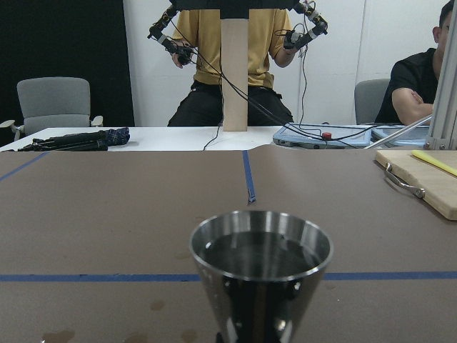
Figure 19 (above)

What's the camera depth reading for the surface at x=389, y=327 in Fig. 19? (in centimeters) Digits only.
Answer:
24.4
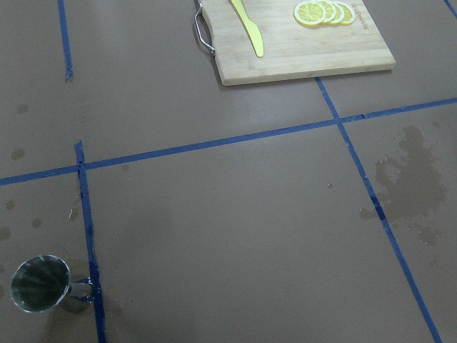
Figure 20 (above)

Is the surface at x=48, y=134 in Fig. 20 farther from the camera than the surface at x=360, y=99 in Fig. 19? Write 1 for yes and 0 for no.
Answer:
0
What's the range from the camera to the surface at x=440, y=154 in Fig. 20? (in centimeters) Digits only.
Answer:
55.4
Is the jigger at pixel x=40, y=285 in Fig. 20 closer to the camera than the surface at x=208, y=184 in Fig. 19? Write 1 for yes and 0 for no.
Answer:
1
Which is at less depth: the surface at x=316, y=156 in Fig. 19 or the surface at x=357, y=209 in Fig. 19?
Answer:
surface at x=357, y=209 in Fig. 19
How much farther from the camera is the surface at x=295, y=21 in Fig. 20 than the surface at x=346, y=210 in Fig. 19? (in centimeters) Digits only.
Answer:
18.4
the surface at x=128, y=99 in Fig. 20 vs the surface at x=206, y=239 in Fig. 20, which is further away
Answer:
surface at x=128, y=99 in Fig. 20
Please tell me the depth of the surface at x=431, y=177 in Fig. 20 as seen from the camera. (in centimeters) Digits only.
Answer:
53.2
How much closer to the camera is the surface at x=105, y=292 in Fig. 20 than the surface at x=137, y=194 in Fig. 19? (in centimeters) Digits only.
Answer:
8.5
